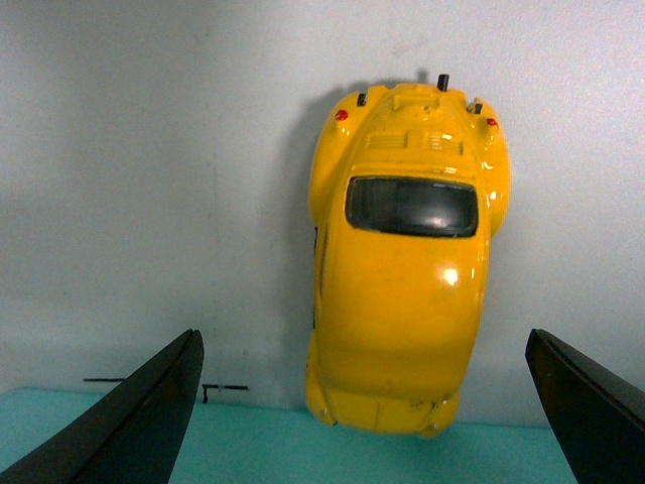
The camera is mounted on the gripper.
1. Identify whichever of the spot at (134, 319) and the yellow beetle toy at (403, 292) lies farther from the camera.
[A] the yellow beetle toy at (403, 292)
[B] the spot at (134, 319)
B
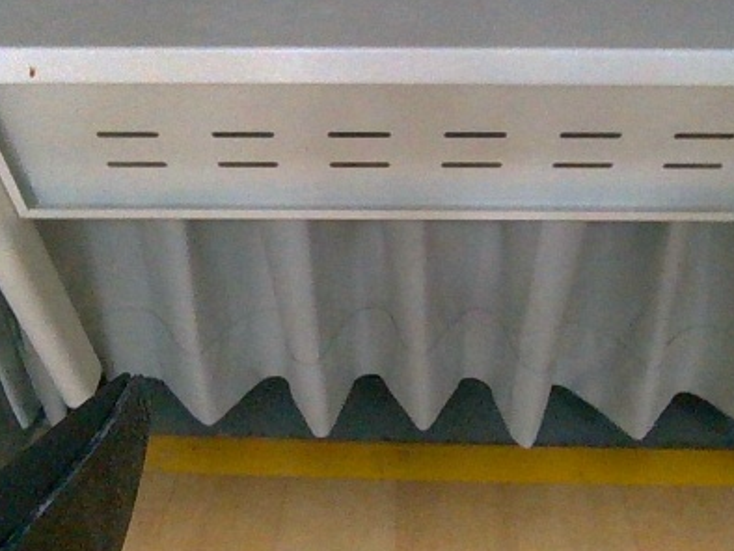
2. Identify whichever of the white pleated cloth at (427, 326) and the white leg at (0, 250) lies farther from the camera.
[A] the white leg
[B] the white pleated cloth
B
